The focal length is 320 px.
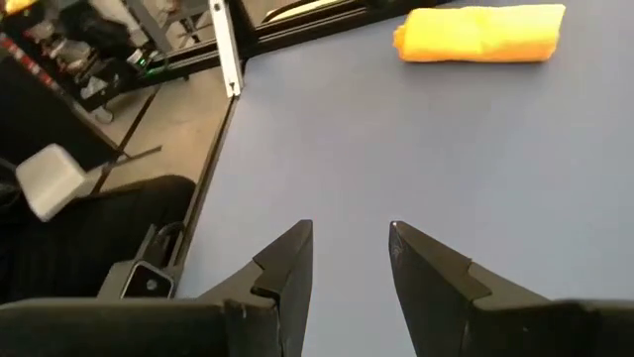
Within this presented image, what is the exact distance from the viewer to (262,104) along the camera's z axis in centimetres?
44.0

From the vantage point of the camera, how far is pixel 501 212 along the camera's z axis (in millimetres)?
242

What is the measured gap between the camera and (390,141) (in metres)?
0.32

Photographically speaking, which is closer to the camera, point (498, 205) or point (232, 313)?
point (232, 313)

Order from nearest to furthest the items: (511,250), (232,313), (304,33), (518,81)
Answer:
(232,313) < (511,250) < (518,81) < (304,33)

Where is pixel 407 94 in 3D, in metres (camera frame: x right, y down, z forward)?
(0.104, -0.096, 0.362)

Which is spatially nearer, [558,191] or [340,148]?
[558,191]

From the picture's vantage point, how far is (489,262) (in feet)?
0.72

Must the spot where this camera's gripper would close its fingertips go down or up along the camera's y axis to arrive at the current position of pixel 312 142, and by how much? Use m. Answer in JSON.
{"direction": "up", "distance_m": 0.060}

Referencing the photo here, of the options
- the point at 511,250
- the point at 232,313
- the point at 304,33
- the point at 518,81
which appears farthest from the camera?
the point at 304,33

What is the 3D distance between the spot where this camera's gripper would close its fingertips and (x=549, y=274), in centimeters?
17.7

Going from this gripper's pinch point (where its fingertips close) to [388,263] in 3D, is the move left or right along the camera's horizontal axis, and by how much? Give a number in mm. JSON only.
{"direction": "right", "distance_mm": 44}

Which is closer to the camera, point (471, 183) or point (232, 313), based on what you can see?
point (232, 313)

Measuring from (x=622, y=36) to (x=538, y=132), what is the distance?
16.3 cm

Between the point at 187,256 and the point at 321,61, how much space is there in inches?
12.73

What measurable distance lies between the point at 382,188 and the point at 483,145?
0.10m

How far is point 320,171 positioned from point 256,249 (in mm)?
101

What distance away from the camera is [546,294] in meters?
0.20

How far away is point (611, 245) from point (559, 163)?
0.242 ft

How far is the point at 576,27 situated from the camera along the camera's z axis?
0.35 metres

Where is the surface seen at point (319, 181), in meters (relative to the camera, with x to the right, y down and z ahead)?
(0.003, 0.002, 0.319)

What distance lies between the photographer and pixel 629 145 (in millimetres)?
247

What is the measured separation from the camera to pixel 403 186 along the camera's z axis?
11.19 inches

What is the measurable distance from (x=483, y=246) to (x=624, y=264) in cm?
7.8

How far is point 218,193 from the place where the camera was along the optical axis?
0.35m

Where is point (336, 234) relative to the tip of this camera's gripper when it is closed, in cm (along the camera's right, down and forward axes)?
(0.6, 2.8, 16.4)

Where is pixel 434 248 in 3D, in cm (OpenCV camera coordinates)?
(3.0, 1.8, 8.1)
